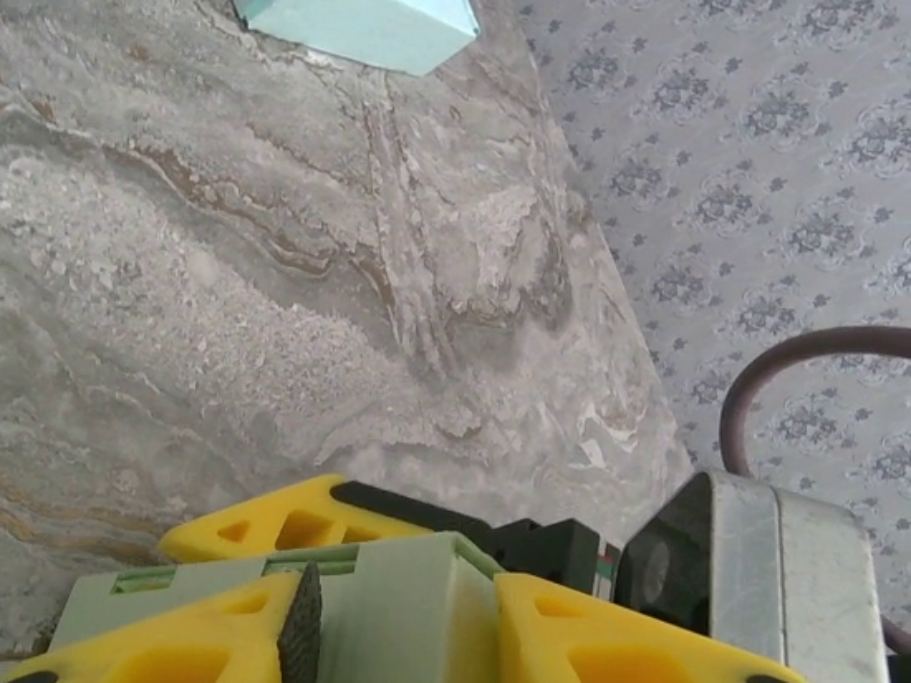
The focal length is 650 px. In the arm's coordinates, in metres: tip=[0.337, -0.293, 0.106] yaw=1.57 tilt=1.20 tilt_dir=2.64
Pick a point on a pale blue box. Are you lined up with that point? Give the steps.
Pale blue box: pixel (348, 9)
Spot straight below the gripper: (398, 610)
Offset right in the picture ≈ 0.039 m, after correcting for the viewing angle (in raw pixels, the point is left of the landing spot)
Offset up in the picture ≈ 0.253 m
Picture right, in the arm's axes = (cos(yaw), sin(yaw)) = (cos(1.57), sin(1.57)) = (0.001, 1.000)
Picture up, in the arm's axes = (-sin(yaw), cos(yaw)) = (-1.000, 0.001)
Move = offset right * picture right + offset up * picture up = 0.039 * (0.001, 1.000) + 0.253 * (-1.000, 0.001) = (-0.253, 0.039) m
Goal = tip + move = (0.337, -0.293) + (-0.253, 0.039) = (0.084, -0.254) m
Distance to move = sqrt((-0.253)^2 + 0.039^2) = 0.256 m
Lined up (within 0.02 m)? 0.256 >= 0.02, so no
